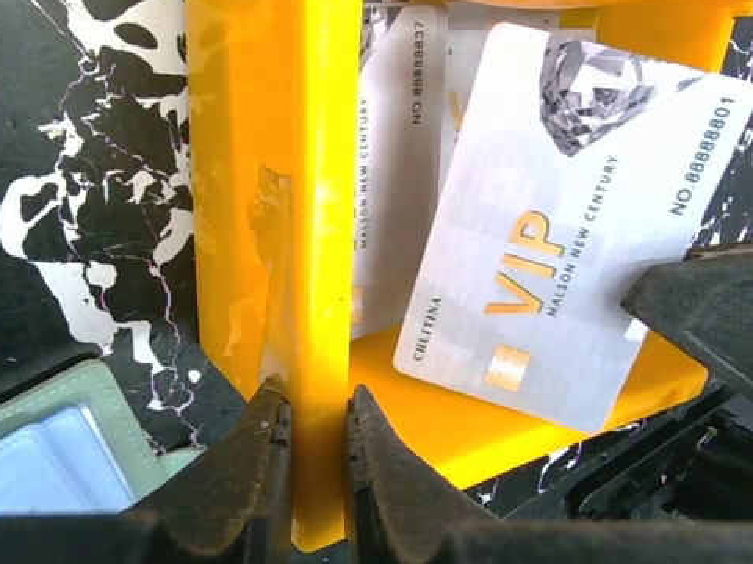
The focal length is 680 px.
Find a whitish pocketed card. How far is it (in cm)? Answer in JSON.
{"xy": [601, 129], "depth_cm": 14.0}
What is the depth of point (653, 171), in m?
0.14
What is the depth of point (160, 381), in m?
0.20
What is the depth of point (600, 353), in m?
0.16
